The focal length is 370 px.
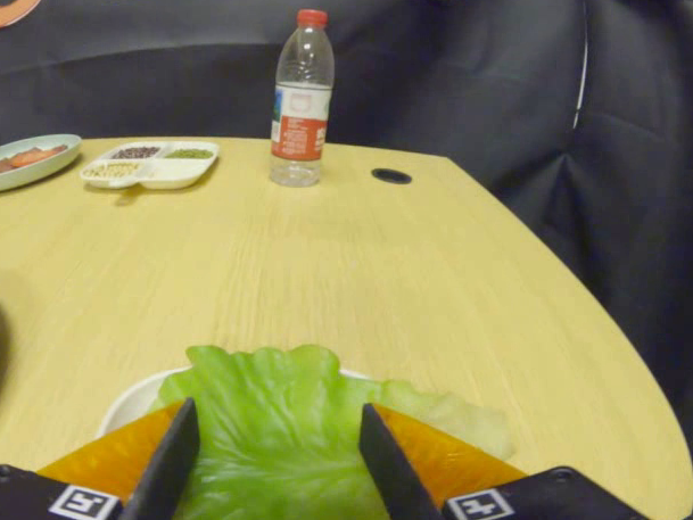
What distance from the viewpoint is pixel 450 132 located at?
0.743 meters

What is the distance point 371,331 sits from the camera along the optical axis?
0.230 metres

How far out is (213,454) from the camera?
4.78 inches

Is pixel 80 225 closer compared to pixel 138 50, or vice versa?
pixel 80 225

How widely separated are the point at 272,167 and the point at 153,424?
0.365m

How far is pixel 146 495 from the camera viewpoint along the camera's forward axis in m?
0.066

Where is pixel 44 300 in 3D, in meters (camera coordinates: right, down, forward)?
(-0.219, 0.036, 0.200)

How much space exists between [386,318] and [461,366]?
6.4cm

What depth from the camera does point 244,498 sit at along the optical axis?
10.3cm

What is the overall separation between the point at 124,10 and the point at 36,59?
242 mm

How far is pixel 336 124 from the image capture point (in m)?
0.709

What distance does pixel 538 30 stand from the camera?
1.824 ft

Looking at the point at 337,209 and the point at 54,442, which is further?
the point at 337,209

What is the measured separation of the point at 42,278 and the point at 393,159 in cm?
50.1

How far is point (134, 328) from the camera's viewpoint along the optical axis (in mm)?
200

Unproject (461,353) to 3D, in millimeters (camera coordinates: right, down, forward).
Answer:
(75, 68, 221)

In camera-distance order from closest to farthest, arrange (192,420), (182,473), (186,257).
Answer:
(182,473) < (192,420) < (186,257)

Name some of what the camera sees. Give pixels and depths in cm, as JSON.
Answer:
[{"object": "lettuce leaf", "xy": [274, 456], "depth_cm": 12.7}]
